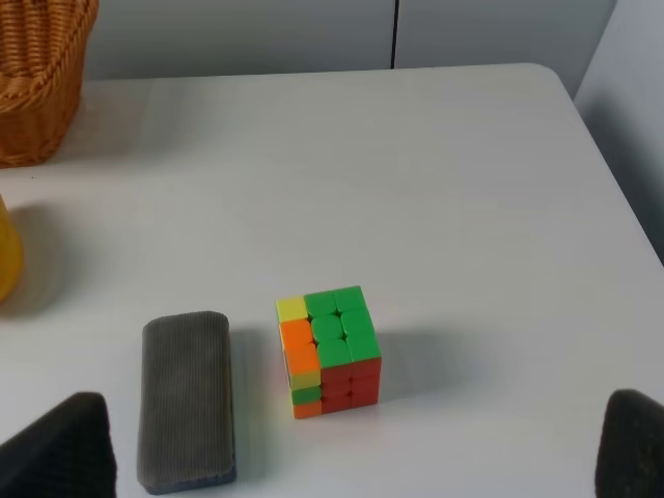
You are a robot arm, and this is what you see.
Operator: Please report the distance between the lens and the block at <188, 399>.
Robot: Around 361 mm
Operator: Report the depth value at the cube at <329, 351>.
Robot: Around 335 mm
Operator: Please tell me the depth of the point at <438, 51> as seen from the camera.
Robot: Around 700 mm
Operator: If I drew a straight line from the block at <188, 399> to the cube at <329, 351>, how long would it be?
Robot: Around 91 mm
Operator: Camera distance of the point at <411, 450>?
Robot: Around 375 mm
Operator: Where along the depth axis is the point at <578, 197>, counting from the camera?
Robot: Around 520 mm
